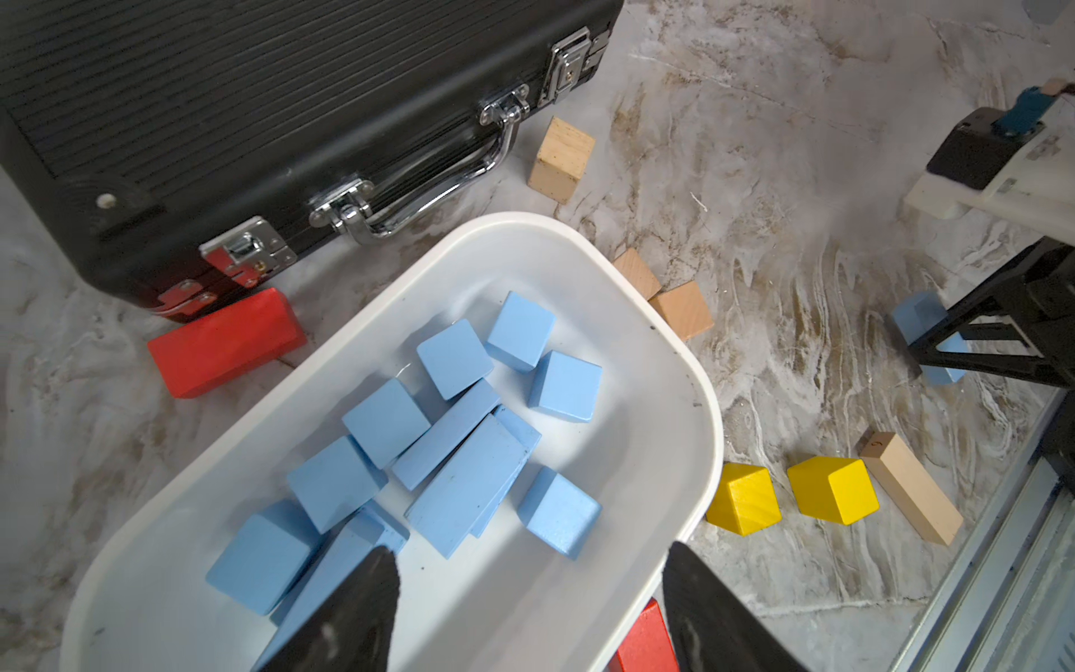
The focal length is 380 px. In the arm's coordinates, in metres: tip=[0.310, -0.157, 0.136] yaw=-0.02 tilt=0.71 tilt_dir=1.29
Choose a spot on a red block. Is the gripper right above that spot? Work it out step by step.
Red block: pixel (224, 344)
Where the gripper would land: (491, 500)
Error right in the image ≈ -0.130 m
Error up in the image ≈ 0.070 m
Image right, in the arm's axes = (cos(yaw), sin(yaw)) = (cos(-0.02), sin(-0.02)) = (1.000, -0.020)
Image up, in the arm's axes = (-sin(yaw), cos(yaw)) = (0.020, 1.000)
Move = error right × image right + error up × image up = -0.130 × (1.000, -0.020) + 0.070 × (0.020, 1.000) = (-0.129, 0.073) m
Goal = tip + move = (0.310, -0.157) + (-0.129, 0.073) = (0.181, -0.084) m
Distance to move = √((-0.129)² + 0.073²) = 0.148 m
Lined up (within 0.02 m)? 0.148 ≥ 0.02, so no
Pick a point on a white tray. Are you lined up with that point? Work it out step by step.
White tray: pixel (699, 407)
Where the gripper would land: (491, 500)
Error right in the image ≈ 0.098 m
Error up in the image ≈ 0.040 m
Image right, in the arm's axes = (cos(yaw), sin(yaw)) = (cos(-0.02), sin(-0.02)) = (1.000, -0.020)
Image up, in the arm's axes = (-sin(yaw), cos(yaw)) = (0.020, 1.000)
Move = error right × image right + error up × image up = 0.098 × (1.000, -0.020) + 0.040 × (0.020, 1.000) = (0.099, 0.038) m
Goal = tip + move = (0.310, -0.157) + (0.099, 0.038) = (0.409, -0.119) m
Distance to move = √(0.099² + 0.038²) = 0.106 m
Lined up (within 0.02 m)? 0.106 ≥ 0.02, so no
